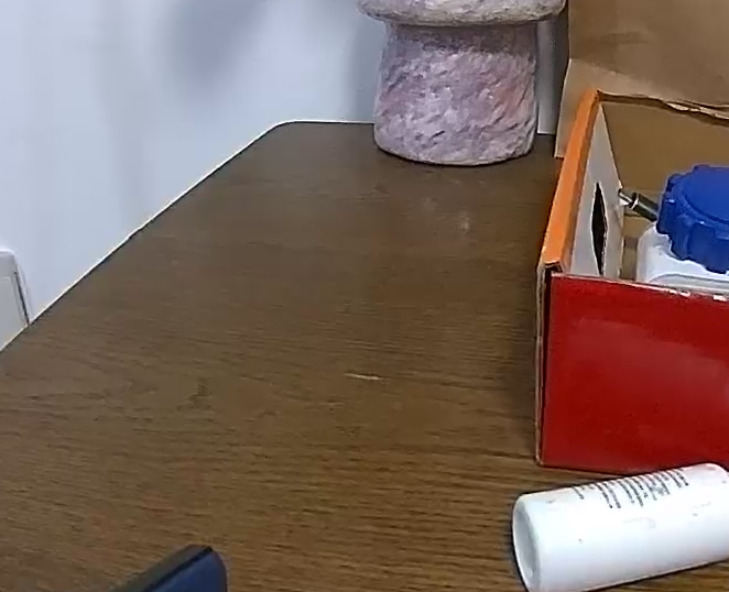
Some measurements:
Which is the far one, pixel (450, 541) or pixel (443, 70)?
pixel (443, 70)
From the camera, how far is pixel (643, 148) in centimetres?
41.9
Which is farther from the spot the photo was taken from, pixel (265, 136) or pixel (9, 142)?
pixel (9, 142)
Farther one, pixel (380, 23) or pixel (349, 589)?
pixel (380, 23)
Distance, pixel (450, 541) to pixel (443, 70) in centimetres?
33.8
